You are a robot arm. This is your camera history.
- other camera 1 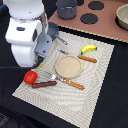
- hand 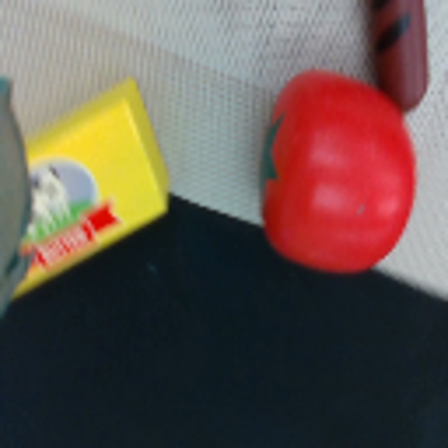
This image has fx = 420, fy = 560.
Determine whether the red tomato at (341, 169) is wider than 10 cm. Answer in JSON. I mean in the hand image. {"estimate": false}
